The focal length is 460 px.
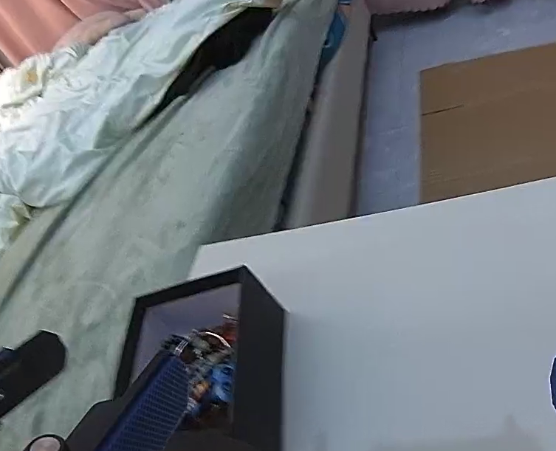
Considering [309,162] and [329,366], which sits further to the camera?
[309,162]

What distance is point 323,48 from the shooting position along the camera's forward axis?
3.179 ft

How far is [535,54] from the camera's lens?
1.086m

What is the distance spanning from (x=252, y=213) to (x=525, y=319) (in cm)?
38.4

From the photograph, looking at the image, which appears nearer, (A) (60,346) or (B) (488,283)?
(A) (60,346)

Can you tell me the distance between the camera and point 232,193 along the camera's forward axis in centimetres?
53.7

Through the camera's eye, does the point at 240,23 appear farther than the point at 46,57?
No

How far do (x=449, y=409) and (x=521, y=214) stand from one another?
0.146 meters

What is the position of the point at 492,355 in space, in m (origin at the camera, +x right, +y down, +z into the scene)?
(0.121, 0.076, 0.233)

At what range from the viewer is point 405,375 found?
0.255 metres

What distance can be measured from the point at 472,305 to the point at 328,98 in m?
0.723

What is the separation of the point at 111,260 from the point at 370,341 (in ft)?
1.176

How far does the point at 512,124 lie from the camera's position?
3.144 feet

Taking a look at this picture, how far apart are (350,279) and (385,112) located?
101.4 centimetres

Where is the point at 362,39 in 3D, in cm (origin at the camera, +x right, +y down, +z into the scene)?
(24.8, -58.4, 132.1)

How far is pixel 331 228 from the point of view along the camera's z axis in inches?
14.60

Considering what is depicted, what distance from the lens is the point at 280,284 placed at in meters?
0.359

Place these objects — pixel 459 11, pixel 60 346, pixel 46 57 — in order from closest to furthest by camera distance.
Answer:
pixel 60 346
pixel 46 57
pixel 459 11

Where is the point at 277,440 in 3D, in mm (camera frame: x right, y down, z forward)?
(-5, 134, 263)

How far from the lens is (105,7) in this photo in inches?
68.19

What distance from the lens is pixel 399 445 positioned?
228 millimetres

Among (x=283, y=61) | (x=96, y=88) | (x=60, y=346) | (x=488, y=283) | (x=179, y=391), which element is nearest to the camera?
(x=179, y=391)

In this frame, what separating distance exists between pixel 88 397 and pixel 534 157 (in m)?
0.929
